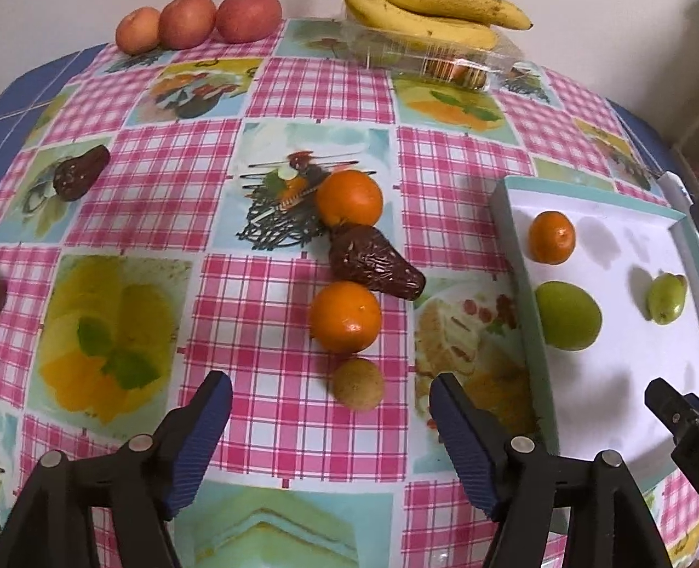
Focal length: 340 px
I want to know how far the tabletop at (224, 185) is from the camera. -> 21.9 cm
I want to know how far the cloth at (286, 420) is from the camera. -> 16.2 cm
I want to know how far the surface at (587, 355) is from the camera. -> 19.0 cm
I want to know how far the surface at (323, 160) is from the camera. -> 23.5 cm
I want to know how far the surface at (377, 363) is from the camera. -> 18.0 cm
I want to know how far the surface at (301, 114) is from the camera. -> 25.0 cm
